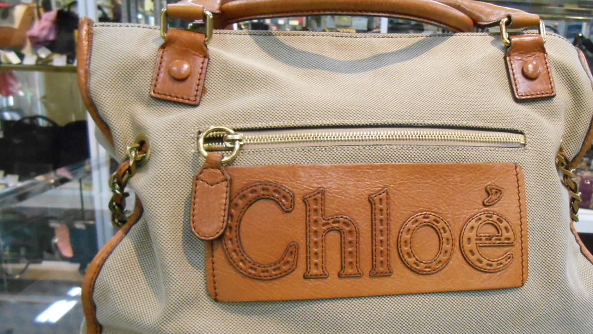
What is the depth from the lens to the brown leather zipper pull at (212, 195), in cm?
37.1
